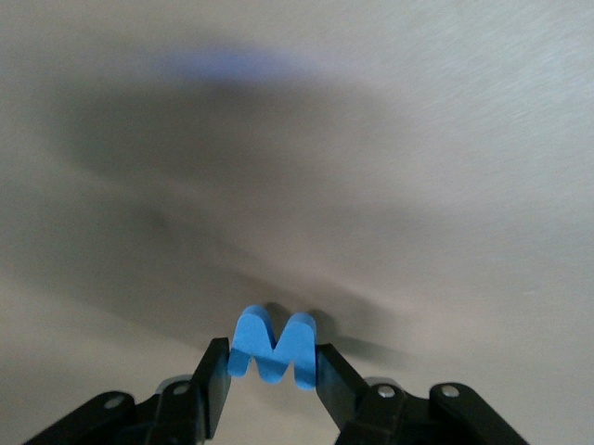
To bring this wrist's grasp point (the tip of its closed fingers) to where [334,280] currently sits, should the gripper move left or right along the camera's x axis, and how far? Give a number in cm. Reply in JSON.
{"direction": "right", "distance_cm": 2.5}

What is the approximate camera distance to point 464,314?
0.481ft

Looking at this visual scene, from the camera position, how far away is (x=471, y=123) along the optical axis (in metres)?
0.121

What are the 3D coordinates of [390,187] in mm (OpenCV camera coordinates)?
(34, -13, 133)

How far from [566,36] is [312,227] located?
0.335 ft

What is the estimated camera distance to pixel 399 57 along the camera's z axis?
117 mm

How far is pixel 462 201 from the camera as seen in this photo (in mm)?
131

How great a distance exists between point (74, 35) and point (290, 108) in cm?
8.4

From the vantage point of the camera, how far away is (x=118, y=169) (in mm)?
147

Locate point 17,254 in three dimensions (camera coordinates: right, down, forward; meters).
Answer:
(-0.135, 0.015, 0.171)

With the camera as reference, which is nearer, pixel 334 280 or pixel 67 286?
pixel 334 280

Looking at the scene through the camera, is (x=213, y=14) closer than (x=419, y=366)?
Yes

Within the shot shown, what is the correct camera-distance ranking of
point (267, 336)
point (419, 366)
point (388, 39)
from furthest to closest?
1. point (419, 366)
2. point (267, 336)
3. point (388, 39)

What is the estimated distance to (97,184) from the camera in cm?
15.1

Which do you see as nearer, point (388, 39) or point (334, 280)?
point (388, 39)

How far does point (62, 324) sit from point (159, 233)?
0.271ft

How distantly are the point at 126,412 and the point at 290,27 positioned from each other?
0.130 metres

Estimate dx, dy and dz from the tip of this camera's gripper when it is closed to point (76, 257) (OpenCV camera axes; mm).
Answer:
(-93, -44, 2)

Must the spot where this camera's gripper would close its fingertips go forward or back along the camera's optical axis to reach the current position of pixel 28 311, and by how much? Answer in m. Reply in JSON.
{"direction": "forward", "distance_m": 0.019}

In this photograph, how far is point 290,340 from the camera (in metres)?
0.136

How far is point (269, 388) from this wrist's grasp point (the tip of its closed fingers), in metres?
0.026

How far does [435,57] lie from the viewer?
115 millimetres

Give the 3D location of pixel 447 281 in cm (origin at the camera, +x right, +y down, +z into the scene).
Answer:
(5.9, 2.3, 14.2)

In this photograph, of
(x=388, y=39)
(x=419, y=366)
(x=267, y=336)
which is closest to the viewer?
(x=388, y=39)

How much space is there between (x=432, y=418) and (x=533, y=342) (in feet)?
0.251

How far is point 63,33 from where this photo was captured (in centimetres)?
13.0

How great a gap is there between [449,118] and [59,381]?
235 millimetres
